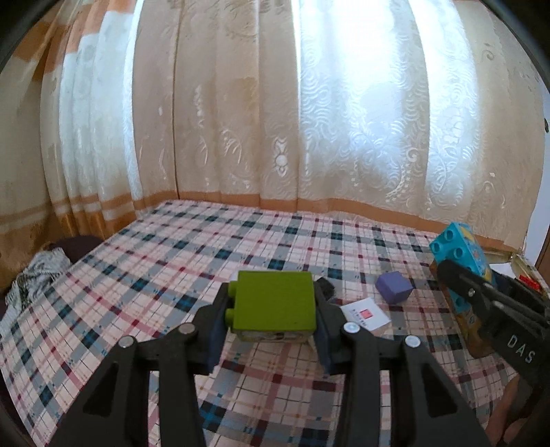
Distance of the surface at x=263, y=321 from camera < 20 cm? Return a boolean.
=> true
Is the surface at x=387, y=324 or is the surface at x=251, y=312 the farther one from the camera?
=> the surface at x=387, y=324
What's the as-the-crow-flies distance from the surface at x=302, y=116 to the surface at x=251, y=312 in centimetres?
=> 36.2 cm
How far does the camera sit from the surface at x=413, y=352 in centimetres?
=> 5.5 cm
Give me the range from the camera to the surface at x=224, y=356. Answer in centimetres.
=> 17.1 cm
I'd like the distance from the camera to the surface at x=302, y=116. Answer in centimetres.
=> 34.0 cm
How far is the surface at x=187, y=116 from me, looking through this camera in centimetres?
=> 40.0 cm
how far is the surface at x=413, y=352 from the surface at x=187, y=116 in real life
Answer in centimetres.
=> 52.5 cm
